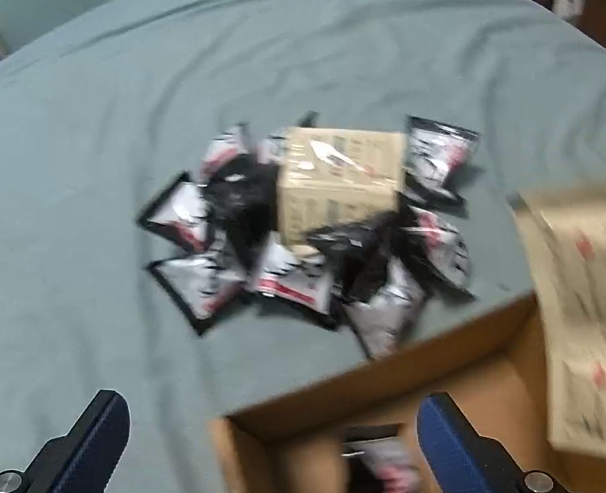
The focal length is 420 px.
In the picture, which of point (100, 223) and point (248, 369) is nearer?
point (248, 369)

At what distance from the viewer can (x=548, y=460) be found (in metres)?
0.185

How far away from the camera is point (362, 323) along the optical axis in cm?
23.6

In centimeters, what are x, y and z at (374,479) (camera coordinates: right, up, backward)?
(3.6, -11.1, -17.7)

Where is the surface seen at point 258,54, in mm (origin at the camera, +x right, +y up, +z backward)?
(-51, 234, -467)

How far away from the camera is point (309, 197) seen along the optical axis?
10.42 inches

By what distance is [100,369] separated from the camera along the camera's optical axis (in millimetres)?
251

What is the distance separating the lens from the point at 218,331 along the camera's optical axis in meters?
0.257

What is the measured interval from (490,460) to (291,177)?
0.716ft

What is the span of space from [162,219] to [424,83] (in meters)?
0.283

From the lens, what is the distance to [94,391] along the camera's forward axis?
0.241 m

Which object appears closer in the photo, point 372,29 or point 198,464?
point 198,464

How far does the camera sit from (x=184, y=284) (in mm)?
269

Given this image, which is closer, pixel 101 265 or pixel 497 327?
pixel 497 327

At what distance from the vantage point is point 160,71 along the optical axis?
1.605ft

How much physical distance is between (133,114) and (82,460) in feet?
1.447

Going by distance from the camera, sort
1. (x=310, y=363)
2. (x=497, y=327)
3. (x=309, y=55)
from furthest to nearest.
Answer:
(x=309, y=55)
(x=310, y=363)
(x=497, y=327)

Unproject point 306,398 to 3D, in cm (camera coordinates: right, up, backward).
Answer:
(0.2, -7.0, -18.5)

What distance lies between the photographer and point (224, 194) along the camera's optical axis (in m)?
0.287

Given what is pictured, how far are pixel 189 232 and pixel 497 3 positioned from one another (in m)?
0.545

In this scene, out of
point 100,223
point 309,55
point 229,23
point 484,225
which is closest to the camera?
point 484,225

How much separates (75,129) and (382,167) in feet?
1.288

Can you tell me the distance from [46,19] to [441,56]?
1677 millimetres
